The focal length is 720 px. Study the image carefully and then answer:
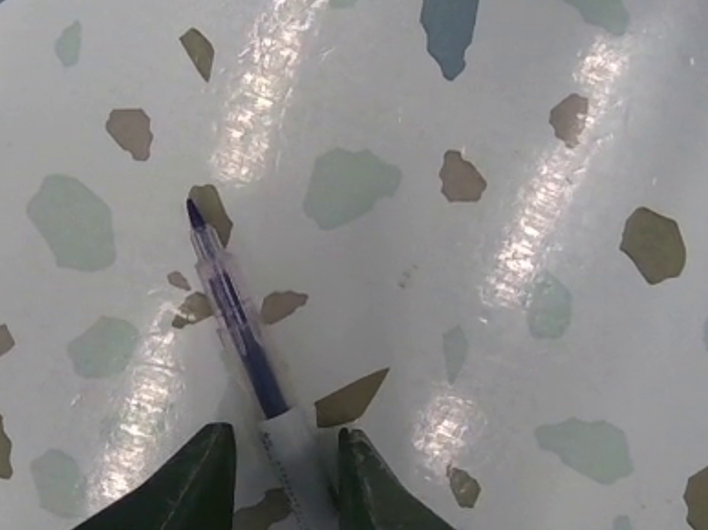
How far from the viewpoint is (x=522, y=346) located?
150mm

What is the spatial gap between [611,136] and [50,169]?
113 mm

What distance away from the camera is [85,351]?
14.6 cm

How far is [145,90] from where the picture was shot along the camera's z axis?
143 mm

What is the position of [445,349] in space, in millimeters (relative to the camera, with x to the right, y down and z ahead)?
(19, 18, 149)

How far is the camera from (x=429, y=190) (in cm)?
14.7

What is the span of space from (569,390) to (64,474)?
11.0 centimetres

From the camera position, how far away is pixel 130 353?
0.15 metres

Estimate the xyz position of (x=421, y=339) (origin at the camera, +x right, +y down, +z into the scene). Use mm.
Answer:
(14, 16, 149)

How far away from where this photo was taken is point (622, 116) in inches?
5.79

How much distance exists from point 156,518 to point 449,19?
0.11 m

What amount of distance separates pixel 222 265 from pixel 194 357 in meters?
0.02

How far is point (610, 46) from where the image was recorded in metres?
0.15

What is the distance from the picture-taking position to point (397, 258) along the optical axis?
5.80 inches

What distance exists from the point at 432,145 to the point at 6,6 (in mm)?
88

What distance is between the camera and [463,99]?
14.5 centimetres

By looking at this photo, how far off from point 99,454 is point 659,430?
0.12 metres

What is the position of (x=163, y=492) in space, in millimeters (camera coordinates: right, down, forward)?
(-28, 33, 100)
